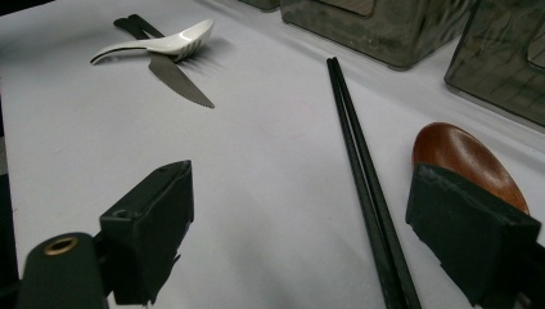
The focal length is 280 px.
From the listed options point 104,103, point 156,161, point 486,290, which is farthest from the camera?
point 104,103

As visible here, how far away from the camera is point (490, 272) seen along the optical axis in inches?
2.39

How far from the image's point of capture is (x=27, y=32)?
359 millimetres

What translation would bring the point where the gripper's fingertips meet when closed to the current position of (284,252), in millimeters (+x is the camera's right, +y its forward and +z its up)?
(-3, 17, -37)

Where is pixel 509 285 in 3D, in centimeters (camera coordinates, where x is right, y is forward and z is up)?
(5.2, 6.0, -2.8)

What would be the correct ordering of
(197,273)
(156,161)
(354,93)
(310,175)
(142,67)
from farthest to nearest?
1. (142,67)
2. (354,93)
3. (156,161)
4. (310,175)
5. (197,273)

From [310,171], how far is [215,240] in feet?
0.206

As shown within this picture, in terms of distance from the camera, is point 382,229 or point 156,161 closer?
point 382,229

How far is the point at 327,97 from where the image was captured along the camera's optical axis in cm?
20.0

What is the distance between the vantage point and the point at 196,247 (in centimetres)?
13.7

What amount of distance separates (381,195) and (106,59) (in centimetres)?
29.0

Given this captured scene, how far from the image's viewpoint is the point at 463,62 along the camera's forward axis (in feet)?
0.562

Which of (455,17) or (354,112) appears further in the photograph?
(455,17)

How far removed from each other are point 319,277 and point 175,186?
7.8 cm

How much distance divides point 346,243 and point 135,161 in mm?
139

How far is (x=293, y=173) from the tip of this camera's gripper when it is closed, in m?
0.047

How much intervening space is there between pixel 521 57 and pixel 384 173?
3.69 inches

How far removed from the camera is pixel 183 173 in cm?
8.2

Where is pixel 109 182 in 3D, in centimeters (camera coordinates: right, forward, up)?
(-10.0, 17.1, -1.6)

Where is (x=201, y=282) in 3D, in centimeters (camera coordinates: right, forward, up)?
(-3.2, 12.5, -5.7)

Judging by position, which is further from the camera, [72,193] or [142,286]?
[72,193]

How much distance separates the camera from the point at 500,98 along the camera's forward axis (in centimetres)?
16.5

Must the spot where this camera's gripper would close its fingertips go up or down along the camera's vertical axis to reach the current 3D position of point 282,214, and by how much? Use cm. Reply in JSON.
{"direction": "down", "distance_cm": 2.2}

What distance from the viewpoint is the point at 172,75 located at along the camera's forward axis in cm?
24.3

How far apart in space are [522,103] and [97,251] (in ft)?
0.691

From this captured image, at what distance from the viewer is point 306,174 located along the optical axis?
15.8 centimetres

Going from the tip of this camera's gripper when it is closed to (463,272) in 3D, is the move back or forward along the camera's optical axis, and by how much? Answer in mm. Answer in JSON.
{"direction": "back", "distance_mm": 44}
